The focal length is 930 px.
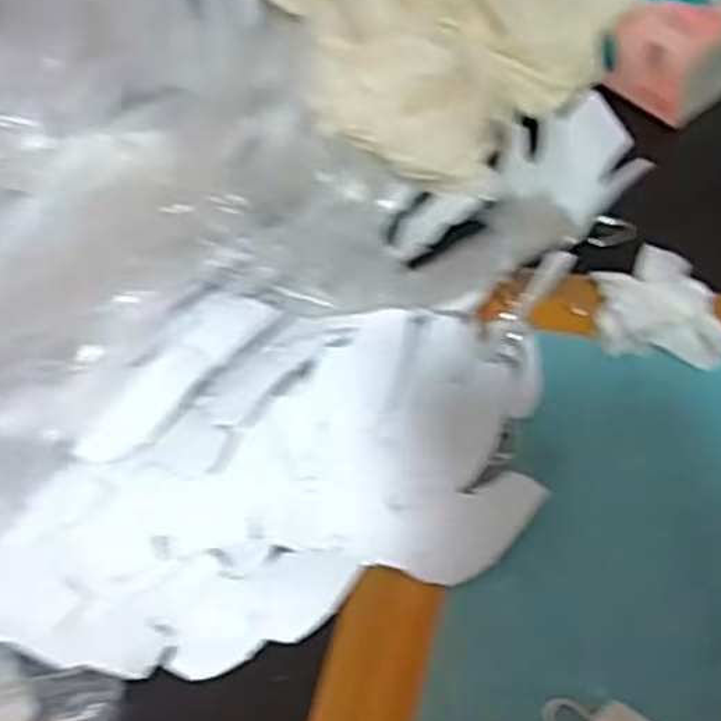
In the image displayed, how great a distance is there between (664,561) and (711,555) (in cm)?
2.1

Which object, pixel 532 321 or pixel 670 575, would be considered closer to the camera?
pixel 670 575

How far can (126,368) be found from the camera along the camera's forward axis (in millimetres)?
409

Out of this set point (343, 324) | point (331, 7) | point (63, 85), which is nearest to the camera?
point (343, 324)

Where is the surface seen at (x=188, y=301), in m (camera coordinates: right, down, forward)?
(-0.072, -0.023, 0.422)

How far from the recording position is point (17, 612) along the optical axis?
1.249 feet

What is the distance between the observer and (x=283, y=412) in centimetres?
42.4

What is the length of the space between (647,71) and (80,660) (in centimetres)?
44.0

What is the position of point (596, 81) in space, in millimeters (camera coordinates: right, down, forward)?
(142, -164, 568)

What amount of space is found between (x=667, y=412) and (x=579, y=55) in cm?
22.5

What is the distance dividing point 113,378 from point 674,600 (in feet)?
0.836

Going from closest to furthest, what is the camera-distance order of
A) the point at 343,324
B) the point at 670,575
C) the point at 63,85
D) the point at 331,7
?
the point at 670,575 < the point at 343,324 < the point at 63,85 < the point at 331,7

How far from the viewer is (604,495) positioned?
0.420 meters

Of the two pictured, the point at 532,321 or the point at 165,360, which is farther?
the point at 532,321

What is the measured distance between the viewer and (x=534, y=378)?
46.6 cm

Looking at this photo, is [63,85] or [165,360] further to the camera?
[63,85]

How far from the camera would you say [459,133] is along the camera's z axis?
1.654ft

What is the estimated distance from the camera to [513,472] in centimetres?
42.5

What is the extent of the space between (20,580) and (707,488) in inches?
11.72

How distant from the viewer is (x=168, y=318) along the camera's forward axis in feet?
1.370

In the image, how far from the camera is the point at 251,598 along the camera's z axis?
0.409 m

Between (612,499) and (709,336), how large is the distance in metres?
0.102

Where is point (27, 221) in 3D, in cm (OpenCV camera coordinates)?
(-14.2, -5.8, 44.0)
